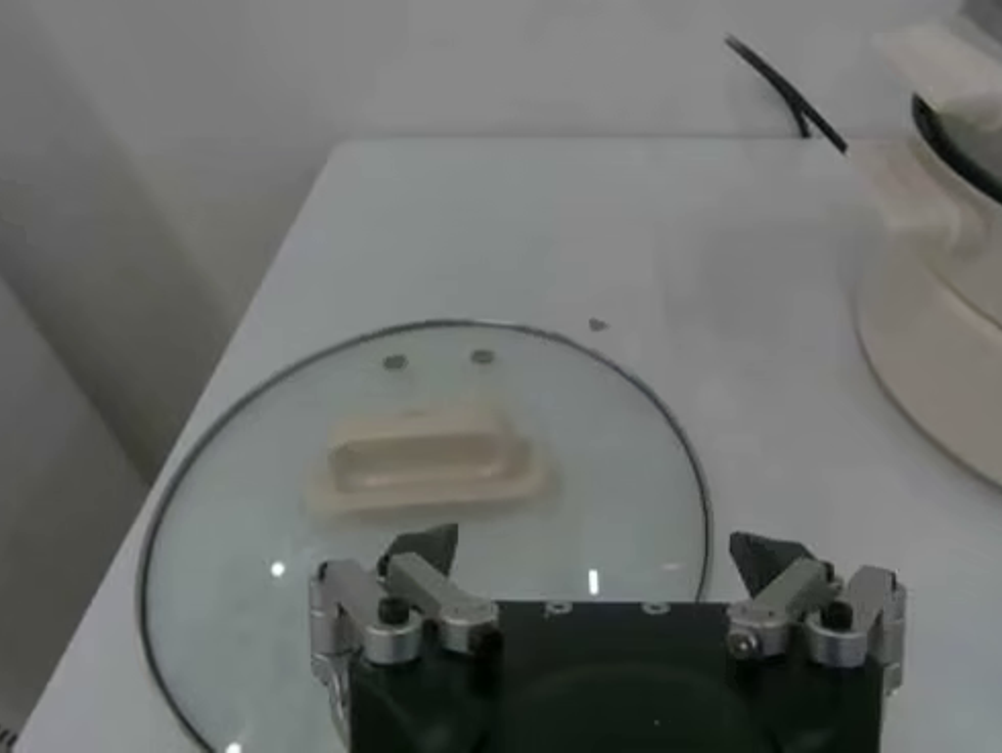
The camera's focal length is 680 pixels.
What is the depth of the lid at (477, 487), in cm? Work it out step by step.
Real size ≈ 28.7 cm
Endpoints: (142, 629), (666, 408)
Apparent size = √((666 - 142)² + (629 - 408)²) = 569 px
Distance from the camera = focal length · real size / apparent size = 680 · 28.7 / 569 = 34.3 cm
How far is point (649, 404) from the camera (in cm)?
40.2
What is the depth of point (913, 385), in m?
0.384
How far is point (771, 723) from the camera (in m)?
0.131
